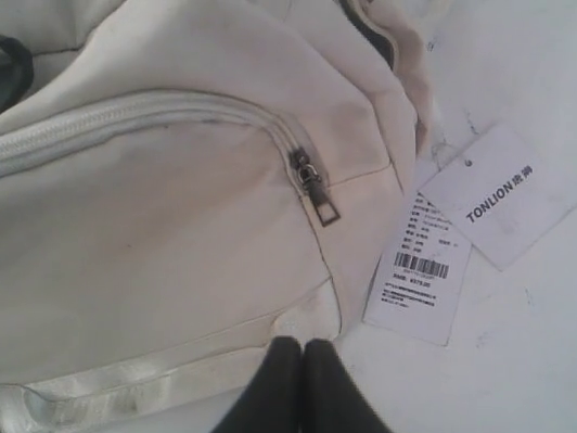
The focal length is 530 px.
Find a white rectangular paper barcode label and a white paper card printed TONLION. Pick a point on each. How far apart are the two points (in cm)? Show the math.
White rectangular paper barcode label: pixel (418, 277), depth ≈ 31.2 cm
White paper card printed TONLION: pixel (504, 195), depth ≈ 31.9 cm
Difference in the image plane ≈ 7.1 cm
Depth difference = 31.9 − 31.2 = 0.7 cm
Straight-line distance = √(difference in the image plane² + depth difference²) = √(7.1² + 0.7²) = 7.1 cm
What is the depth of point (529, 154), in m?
0.325
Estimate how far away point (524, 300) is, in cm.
29.6
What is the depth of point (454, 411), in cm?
28.3
